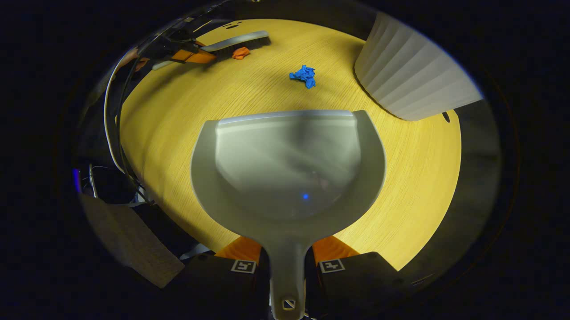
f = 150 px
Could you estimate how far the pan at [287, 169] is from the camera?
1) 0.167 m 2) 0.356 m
1
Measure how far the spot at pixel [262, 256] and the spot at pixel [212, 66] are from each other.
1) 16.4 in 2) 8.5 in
1
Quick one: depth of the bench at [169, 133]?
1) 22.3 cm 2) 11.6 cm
1
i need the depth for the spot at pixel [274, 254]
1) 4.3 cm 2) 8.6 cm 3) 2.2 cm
2
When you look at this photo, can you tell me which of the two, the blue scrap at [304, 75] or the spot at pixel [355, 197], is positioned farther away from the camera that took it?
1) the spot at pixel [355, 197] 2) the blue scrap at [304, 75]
2
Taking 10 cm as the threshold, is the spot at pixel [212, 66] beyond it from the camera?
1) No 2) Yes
2
